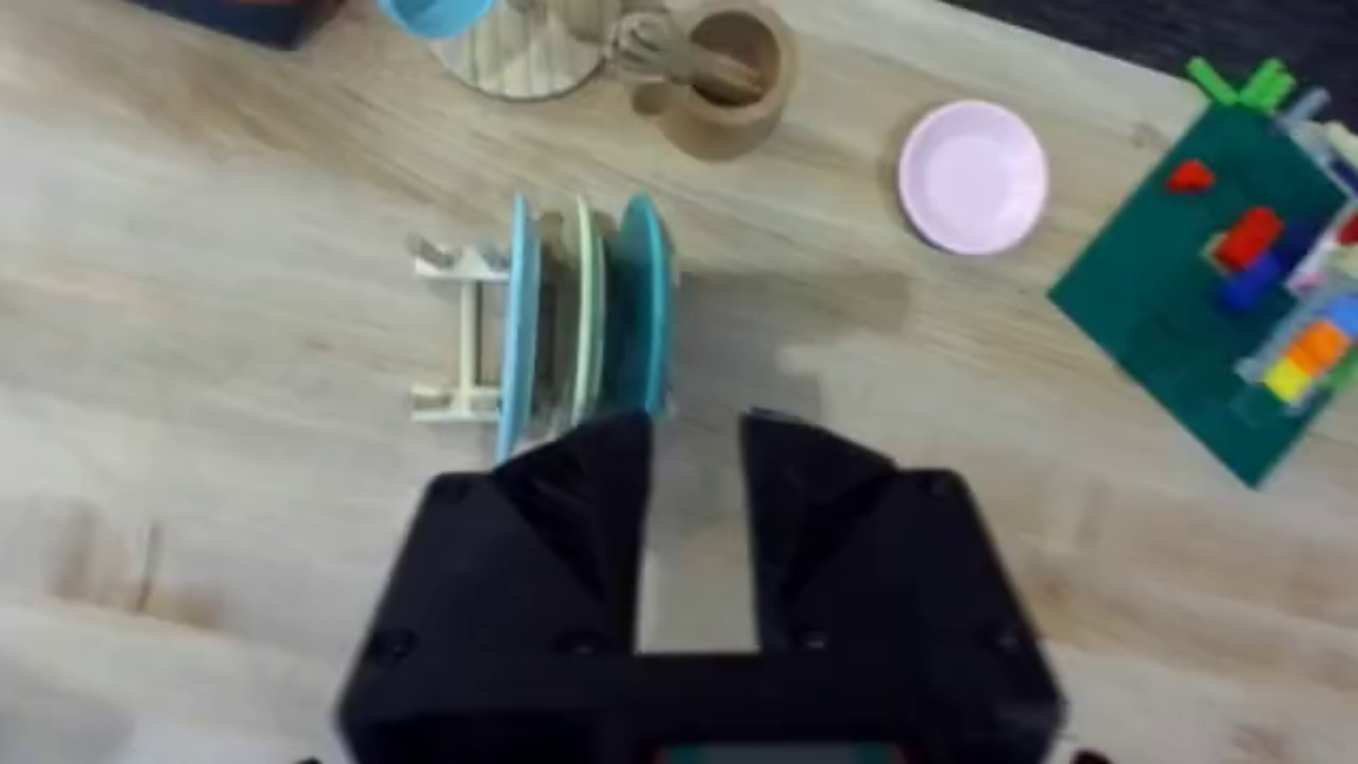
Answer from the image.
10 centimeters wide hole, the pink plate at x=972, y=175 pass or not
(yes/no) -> yes
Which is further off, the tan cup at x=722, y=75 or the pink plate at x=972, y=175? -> The pink plate is further.
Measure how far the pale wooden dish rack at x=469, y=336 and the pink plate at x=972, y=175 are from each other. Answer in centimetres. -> roughly 26.8 centimeters
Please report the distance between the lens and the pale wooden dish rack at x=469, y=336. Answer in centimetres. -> About 37.4 centimeters.
